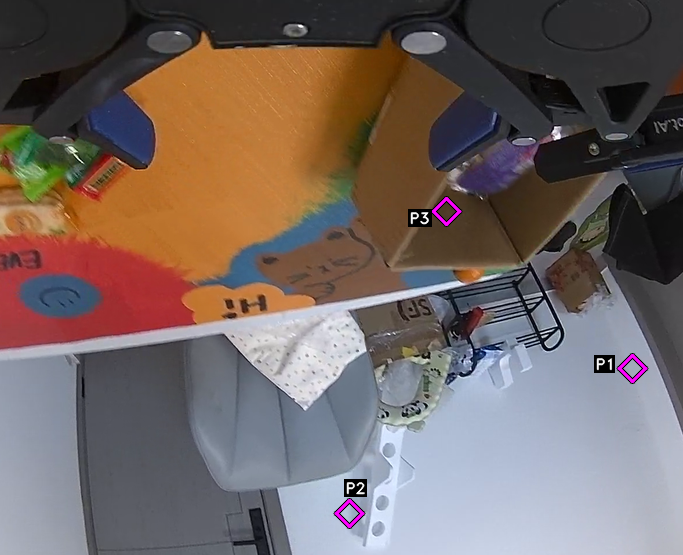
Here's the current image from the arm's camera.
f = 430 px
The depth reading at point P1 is 2314 mm.
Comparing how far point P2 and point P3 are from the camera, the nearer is point P3.
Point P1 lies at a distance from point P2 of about 2000 mm.
